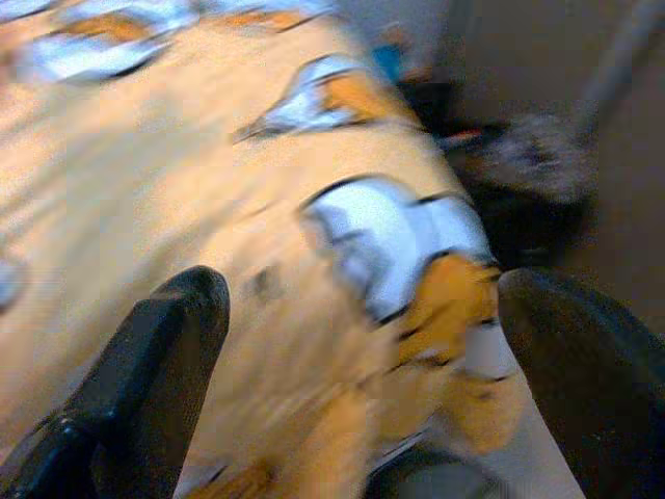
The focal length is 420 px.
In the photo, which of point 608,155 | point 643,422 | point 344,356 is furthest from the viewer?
point 608,155

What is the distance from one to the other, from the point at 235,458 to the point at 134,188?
0.251 metres

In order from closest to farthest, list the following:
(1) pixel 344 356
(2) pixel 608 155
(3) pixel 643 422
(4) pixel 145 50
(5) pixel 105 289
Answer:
1. (3) pixel 643 422
2. (5) pixel 105 289
3. (1) pixel 344 356
4. (4) pixel 145 50
5. (2) pixel 608 155

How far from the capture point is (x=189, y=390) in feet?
0.261

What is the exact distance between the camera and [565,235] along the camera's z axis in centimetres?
94.5

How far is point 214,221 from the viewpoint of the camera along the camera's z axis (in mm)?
297

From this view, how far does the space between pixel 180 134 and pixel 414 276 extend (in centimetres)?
22.1

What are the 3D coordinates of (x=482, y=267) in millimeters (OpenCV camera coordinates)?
(133, 20, 373)

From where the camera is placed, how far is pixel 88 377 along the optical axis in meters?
0.060

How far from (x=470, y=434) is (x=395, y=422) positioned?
0.141 m

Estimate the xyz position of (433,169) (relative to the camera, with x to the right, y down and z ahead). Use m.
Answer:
(0.094, -0.070, 0.391)

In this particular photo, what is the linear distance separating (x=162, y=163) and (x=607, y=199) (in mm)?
933

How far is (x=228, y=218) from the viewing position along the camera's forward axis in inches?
11.83

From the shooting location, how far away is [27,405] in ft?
0.880

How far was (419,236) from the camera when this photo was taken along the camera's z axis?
13.34 inches

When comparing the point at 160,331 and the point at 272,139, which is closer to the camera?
the point at 160,331

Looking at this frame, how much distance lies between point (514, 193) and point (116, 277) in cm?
80.3

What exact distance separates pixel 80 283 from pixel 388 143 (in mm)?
269

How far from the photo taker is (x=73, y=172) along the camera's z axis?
301mm

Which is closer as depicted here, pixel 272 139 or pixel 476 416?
pixel 272 139

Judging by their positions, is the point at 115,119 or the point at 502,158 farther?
the point at 502,158

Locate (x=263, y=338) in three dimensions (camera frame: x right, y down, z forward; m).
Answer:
(-0.051, 0.068, 0.307)

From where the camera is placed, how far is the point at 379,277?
318 mm
